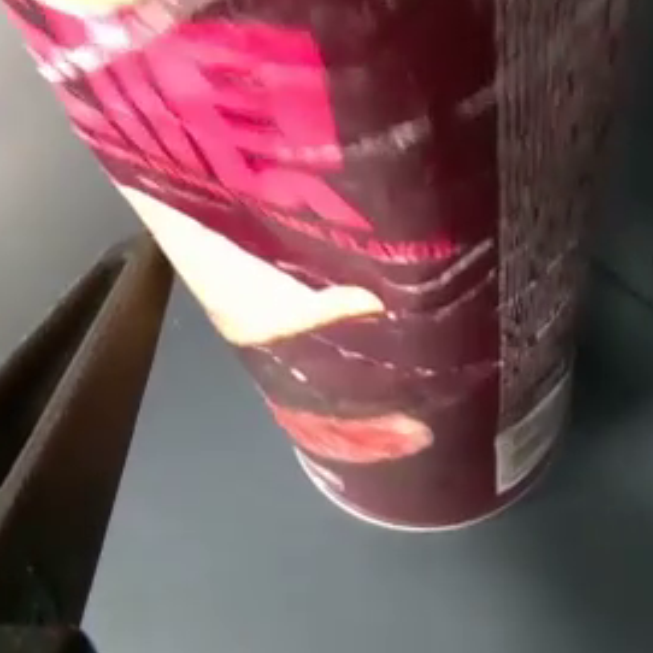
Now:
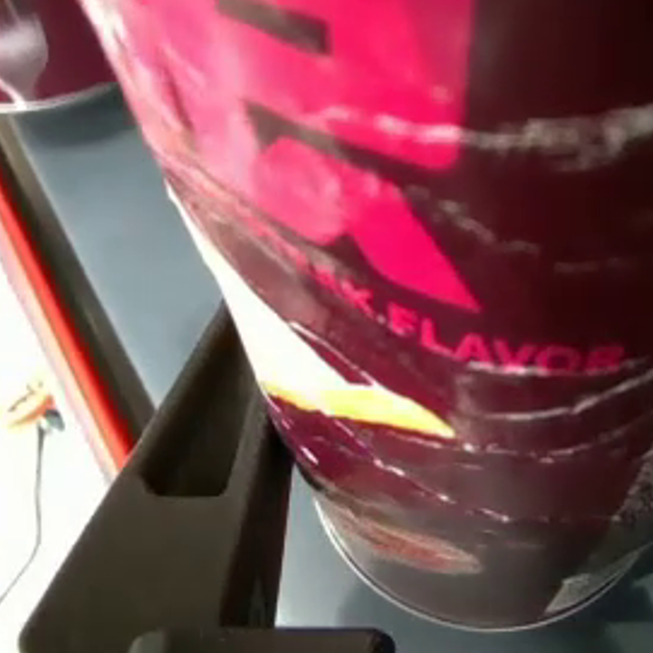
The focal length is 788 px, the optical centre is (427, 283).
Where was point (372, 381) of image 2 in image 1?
moved
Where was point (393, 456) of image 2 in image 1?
on the gripper
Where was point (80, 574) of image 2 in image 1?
on the gripper
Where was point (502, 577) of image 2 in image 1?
on the gripper
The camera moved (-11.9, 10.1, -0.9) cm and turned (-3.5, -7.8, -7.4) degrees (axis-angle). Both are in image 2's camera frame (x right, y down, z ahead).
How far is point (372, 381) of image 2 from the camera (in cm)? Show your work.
Same point in image 1: it moved, so can't triangulate
Depth ≈ 6.4 cm
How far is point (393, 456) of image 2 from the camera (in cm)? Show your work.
Same point in image 1: it moves with the camera, so can't triangulate
Depth ≈ 7.4 cm
